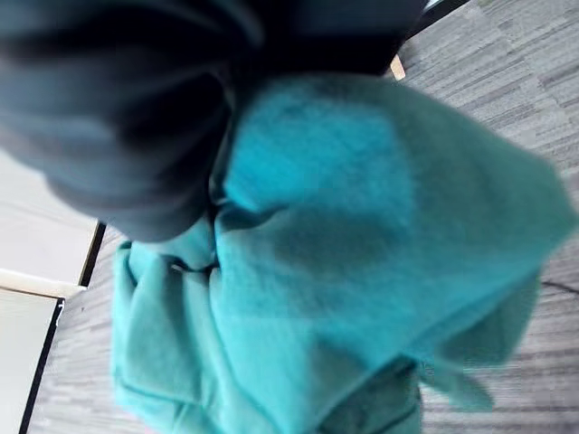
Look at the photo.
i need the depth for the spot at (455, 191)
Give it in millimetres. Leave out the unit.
69
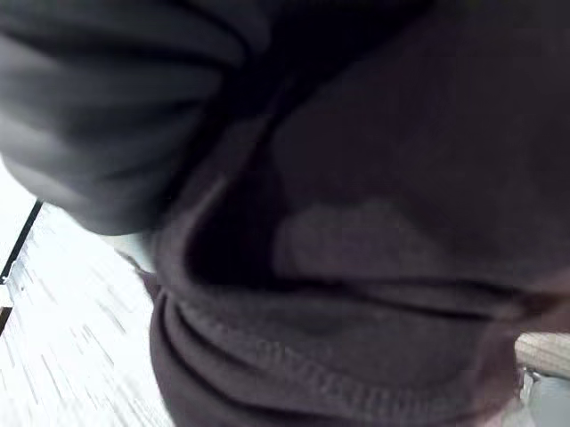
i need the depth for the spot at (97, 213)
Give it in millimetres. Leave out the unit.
78
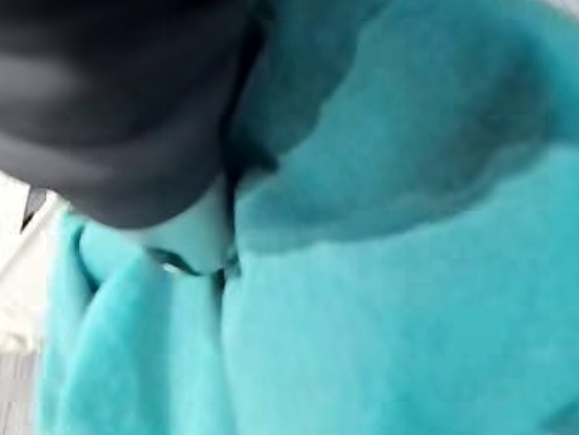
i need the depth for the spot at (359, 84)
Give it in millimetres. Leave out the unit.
60
